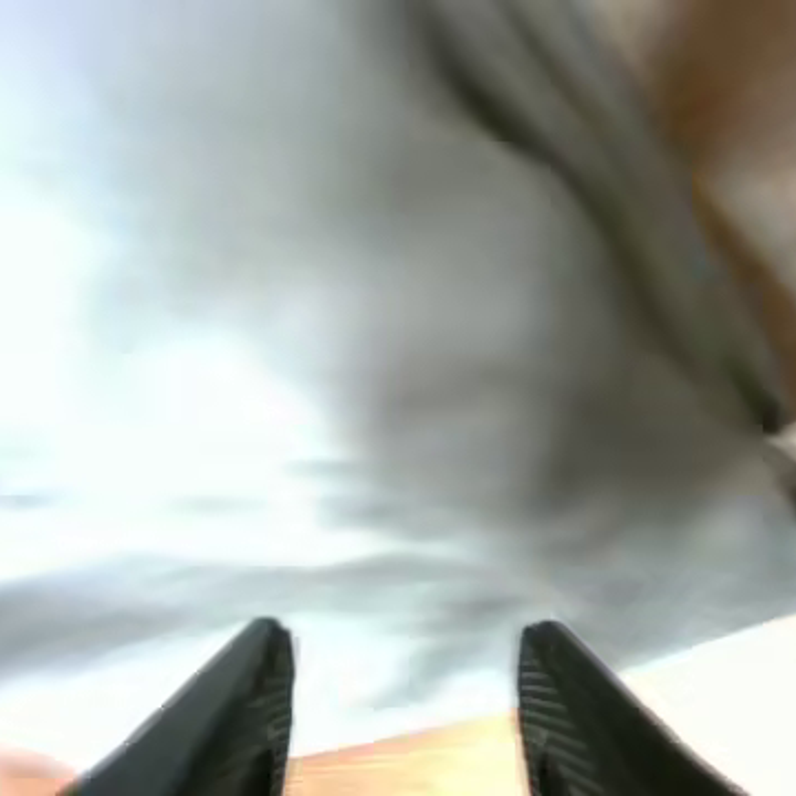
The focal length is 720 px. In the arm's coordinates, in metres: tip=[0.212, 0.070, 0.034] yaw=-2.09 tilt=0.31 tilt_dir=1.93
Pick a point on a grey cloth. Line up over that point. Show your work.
Grey cloth: pixel (200, 346)
Where the gripper would land: (453, 439)
Error right in the picture ≈ -0.047 m
Error up in the picture ≈ 0.012 m
Picture right, in the arm's axes = (cos(yaw), sin(yaw)) = (cos(-2.09), sin(-2.09)) = (-0.496, -0.868)
Picture up, in the arm's axes = (-sin(yaw), cos(yaw)) = (0.868, -0.496)
Move = error right · picture right + error up · picture up = -0.047 · (-0.496, -0.868) + 0.012 · (0.868, -0.496) = (0.034, 0.035) m
Goal = tip + move = (0.212, 0.070) + (0.034, 0.035) = (0.246, 0.105) m
Distance to move = √(0.034² + 0.035²) = 0.049 m
Lined up before moving (within 0.02 m)? 0.049 ≥ 0.02, so no
